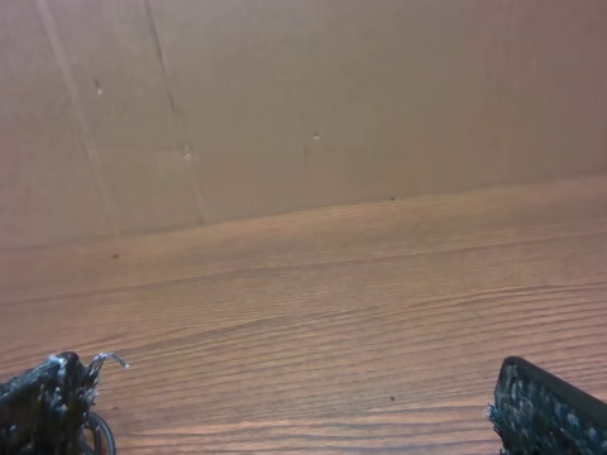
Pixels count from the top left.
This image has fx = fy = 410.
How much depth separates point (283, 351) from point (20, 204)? The gap is 0.273 m.
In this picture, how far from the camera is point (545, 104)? Maybe 0.567 m.
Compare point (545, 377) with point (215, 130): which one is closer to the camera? Point (545, 377) is in front.
